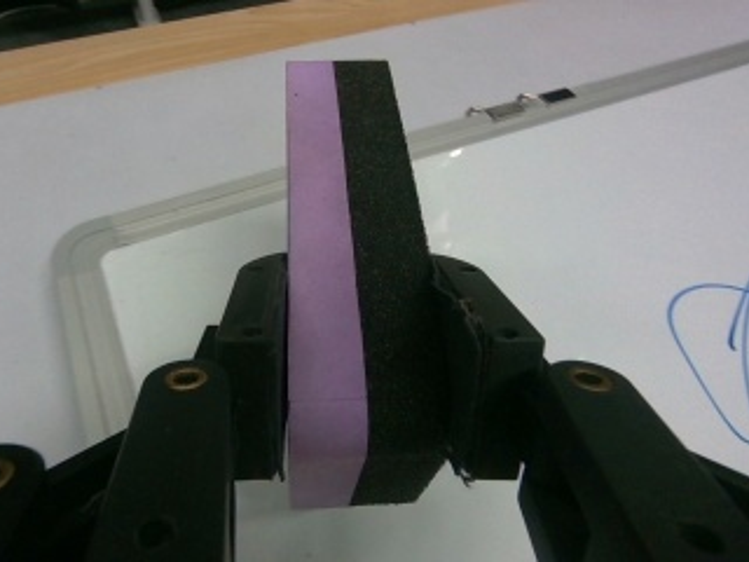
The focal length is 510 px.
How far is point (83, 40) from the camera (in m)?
0.341
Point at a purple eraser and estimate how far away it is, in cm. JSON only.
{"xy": [328, 385], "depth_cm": 7.8}
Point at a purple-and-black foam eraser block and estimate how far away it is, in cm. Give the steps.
Pixel: (366, 352)
Edges: (289, 284), (429, 284)
Size in the image = 429 - 289 = 140 px
True size ≈ 2.4 cm
Distance = focal length * true size / size in the image = 510 * 2.4 / 140 = 8.7 cm
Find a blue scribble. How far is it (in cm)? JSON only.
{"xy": [738, 343], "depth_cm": 18.1}
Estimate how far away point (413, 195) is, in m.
0.100
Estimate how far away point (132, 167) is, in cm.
24.1
